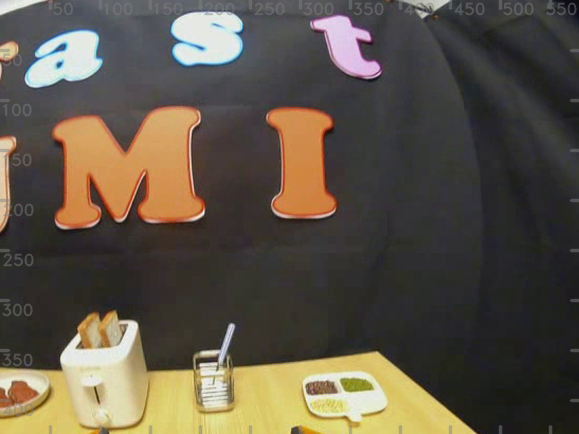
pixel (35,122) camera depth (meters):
0.690
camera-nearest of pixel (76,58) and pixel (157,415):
pixel (157,415)
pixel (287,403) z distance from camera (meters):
0.570
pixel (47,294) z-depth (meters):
0.675
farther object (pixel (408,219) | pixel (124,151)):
pixel (408,219)
